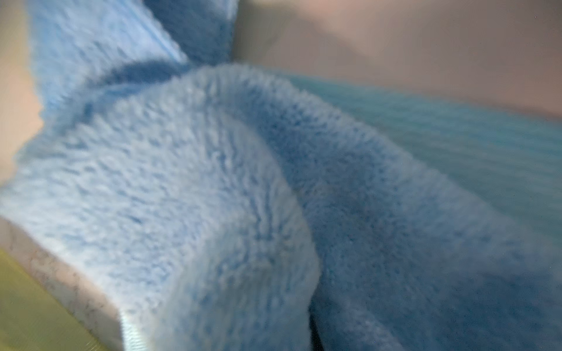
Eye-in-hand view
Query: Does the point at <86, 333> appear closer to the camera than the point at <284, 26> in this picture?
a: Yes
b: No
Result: b
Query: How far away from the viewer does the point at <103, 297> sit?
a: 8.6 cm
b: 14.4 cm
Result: b
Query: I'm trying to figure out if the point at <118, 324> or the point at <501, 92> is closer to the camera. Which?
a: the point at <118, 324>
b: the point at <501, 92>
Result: b
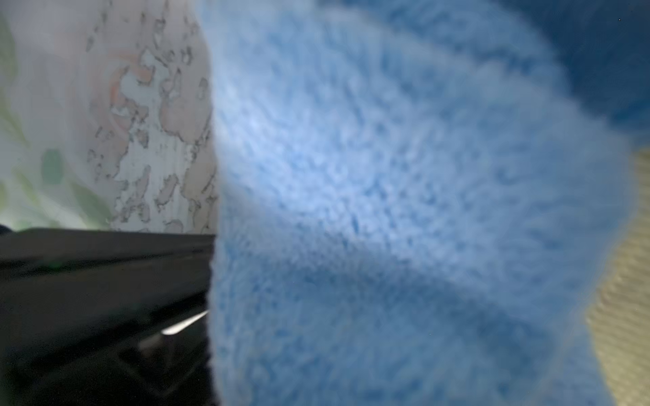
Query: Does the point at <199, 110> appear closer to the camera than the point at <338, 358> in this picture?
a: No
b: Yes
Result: a
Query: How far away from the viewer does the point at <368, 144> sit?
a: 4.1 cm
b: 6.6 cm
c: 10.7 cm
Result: b
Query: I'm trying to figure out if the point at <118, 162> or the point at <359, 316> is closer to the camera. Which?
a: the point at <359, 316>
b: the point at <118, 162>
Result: a
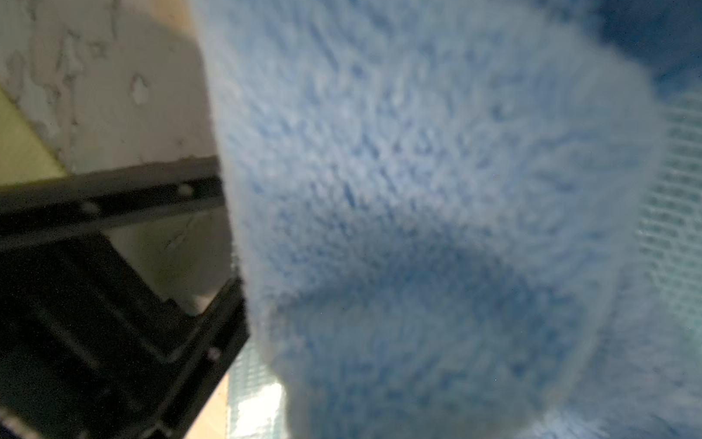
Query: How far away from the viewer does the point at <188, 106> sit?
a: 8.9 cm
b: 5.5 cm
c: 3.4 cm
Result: a
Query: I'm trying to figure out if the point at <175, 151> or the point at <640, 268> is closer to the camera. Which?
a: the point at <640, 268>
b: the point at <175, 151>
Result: a
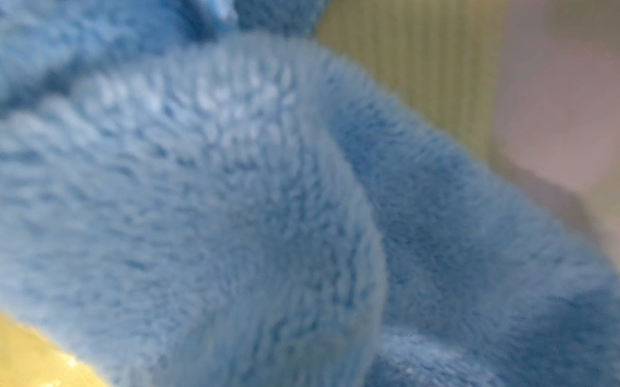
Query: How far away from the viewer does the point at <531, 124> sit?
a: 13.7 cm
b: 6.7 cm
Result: b
